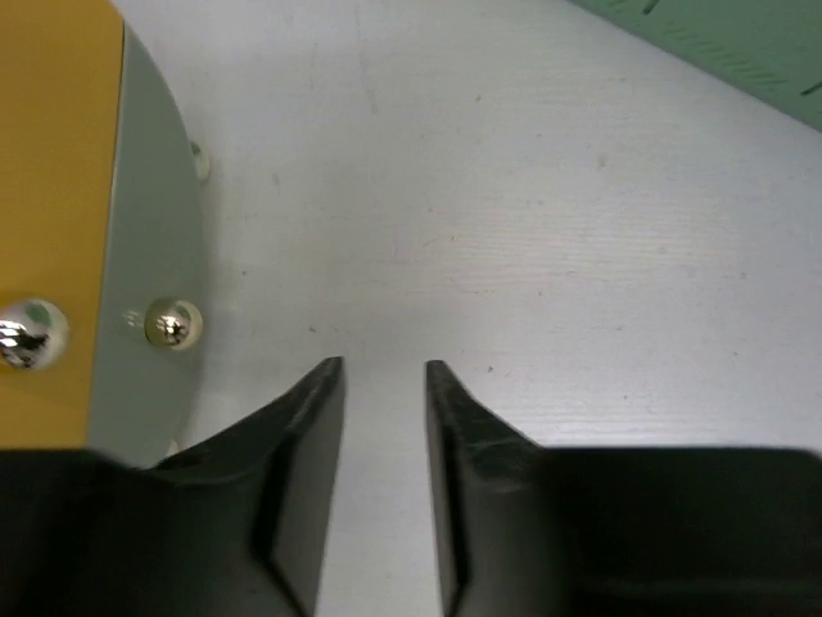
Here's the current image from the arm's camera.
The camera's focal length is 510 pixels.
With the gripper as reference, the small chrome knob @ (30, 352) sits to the left.
